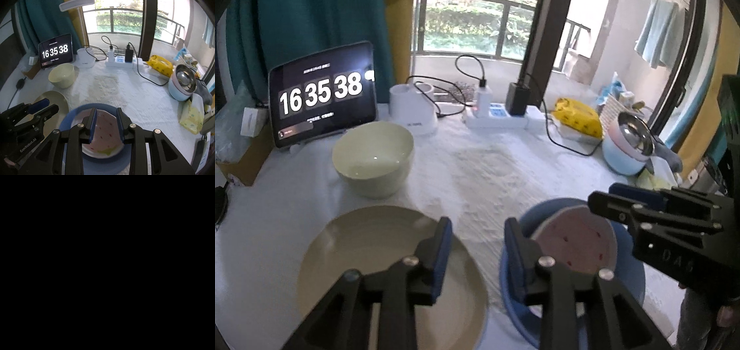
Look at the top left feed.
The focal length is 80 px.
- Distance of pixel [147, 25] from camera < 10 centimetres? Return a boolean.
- false
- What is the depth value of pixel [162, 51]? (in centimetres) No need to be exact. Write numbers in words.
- one hundred thirty-eight centimetres
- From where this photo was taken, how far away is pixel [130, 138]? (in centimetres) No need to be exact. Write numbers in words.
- six centimetres
